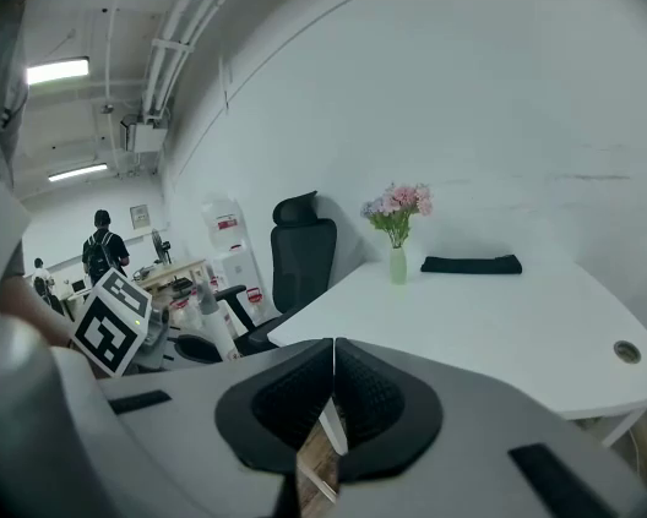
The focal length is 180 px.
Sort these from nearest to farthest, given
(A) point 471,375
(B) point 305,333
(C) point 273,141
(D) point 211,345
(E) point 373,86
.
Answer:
(A) point 471,375 < (D) point 211,345 < (B) point 305,333 < (E) point 373,86 < (C) point 273,141

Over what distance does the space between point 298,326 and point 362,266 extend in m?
0.454

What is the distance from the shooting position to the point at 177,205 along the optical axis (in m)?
2.870

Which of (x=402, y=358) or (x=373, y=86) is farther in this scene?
(x=373, y=86)

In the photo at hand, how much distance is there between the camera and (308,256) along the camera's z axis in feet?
3.119

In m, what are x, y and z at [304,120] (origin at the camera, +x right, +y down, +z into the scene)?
(-0.111, -0.732, 0.842)

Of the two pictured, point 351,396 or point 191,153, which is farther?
point 191,153

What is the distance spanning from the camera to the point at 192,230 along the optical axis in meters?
2.555

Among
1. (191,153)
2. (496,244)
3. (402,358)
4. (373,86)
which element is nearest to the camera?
(402,358)

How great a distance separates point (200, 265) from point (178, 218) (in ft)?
5.493

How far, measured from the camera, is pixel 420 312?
423mm

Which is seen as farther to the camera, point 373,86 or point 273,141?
point 273,141

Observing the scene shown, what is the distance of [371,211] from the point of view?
1.836 feet

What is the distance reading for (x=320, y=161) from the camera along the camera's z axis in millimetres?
871

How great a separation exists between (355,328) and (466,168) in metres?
0.655

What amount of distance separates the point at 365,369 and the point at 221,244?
1.632m

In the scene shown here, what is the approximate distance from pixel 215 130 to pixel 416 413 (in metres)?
2.154

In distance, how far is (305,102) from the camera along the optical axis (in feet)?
2.616

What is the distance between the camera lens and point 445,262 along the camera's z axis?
62.7cm

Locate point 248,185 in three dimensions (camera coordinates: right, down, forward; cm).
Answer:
(-58.1, -55.6, 131.5)

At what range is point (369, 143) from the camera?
695 millimetres

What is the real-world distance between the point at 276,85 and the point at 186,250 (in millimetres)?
3471

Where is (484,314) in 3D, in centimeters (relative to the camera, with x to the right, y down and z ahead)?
(37.6, 13.5, 34.0)
